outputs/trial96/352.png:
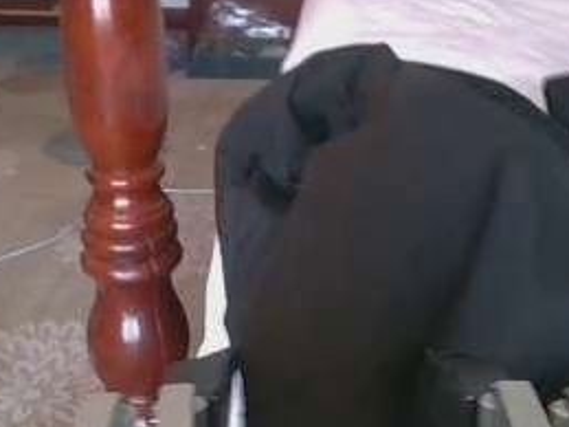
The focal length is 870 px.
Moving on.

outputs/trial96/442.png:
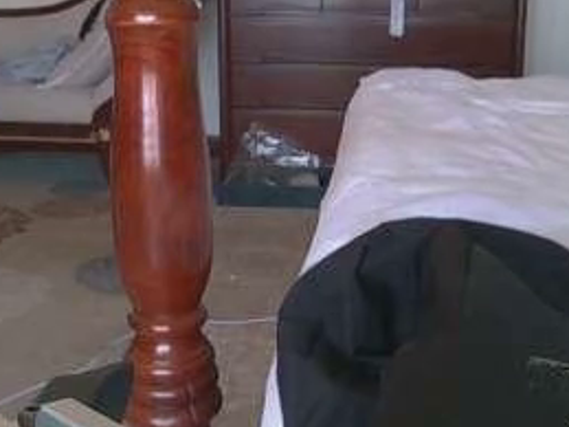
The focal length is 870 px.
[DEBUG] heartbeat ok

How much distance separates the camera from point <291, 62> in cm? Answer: 336
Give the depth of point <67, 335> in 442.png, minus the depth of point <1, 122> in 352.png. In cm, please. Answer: -56
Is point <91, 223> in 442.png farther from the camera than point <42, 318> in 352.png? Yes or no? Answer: yes
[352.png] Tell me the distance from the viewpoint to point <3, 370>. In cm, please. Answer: 149
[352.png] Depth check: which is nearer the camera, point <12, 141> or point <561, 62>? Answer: point <561, 62>
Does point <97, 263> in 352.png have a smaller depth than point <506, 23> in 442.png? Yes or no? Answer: yes
